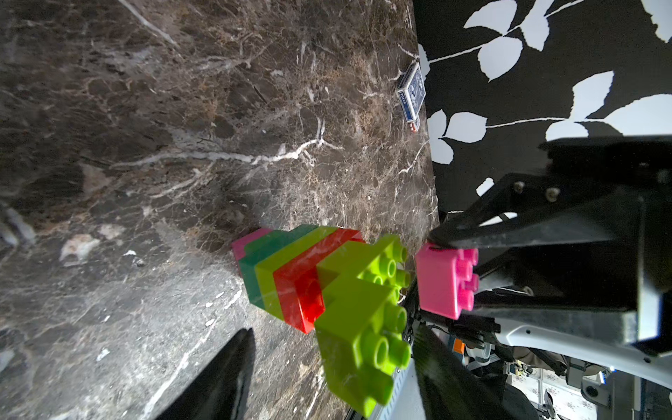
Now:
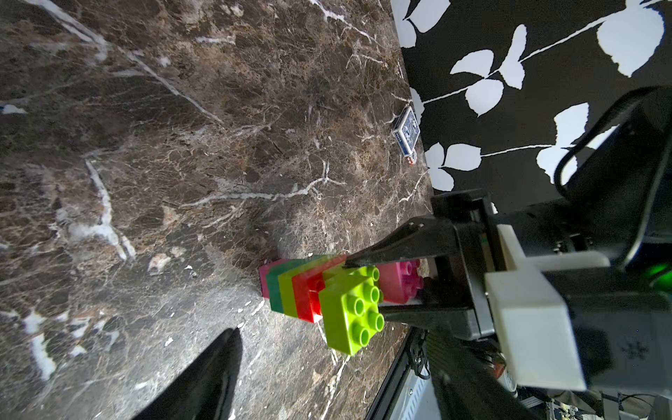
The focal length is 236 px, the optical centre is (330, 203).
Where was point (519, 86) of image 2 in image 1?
[540, 47]
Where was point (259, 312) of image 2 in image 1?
[235, 305]
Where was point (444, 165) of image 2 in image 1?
[445, 135]
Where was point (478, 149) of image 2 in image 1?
[484, 119]
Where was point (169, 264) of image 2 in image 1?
[97, 249]
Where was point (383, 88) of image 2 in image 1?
[390, 36]
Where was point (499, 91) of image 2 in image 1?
[516, 52]
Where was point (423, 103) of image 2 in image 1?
[429, 62]
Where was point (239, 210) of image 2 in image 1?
[205, 175]
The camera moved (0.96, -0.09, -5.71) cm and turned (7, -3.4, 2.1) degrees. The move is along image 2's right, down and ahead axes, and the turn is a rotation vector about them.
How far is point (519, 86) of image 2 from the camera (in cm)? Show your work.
Same point in image 1: (540, 47)
Lens distortion: small, but non-square pixels can throw off triangulation
Estimated depth ≈ 54.9 cm
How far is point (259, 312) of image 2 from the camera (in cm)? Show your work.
Same point in image 1: (235, 305)
Lens distortion: small, but non-square pixels can throw off triangulation
Estimated depth ≈ 24.7 cm
